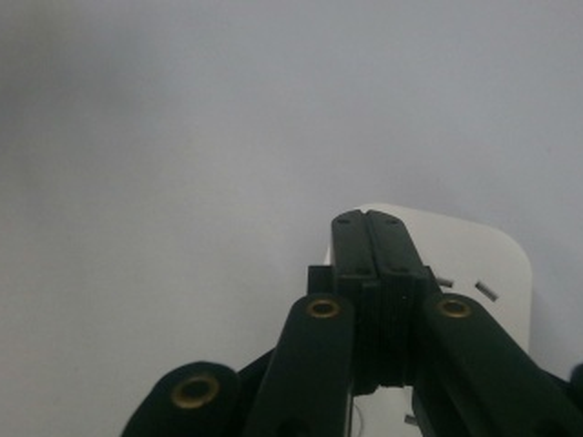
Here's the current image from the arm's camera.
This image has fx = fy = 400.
- measured depth of the point at (x=144, y=321): 0.163 meters
- measured depth of the point at (x=50, y=190): 0.197 meters
- measured depth of the point at (x=365, y=184): 0.181 meters
- measured depth of the point at (x=101, y=352): 0.159 meters
- measured depth of the point at (x=574, y=250): 0.156 meters
